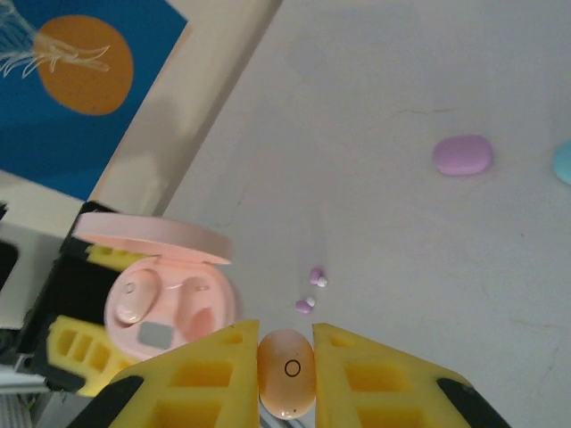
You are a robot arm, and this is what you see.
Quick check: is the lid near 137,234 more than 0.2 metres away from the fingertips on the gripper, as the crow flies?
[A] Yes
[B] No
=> B
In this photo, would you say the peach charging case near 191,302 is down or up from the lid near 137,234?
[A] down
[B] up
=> A
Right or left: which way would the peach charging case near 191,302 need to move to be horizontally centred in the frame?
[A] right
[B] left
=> A
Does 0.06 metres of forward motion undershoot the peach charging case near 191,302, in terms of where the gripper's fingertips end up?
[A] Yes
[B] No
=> B
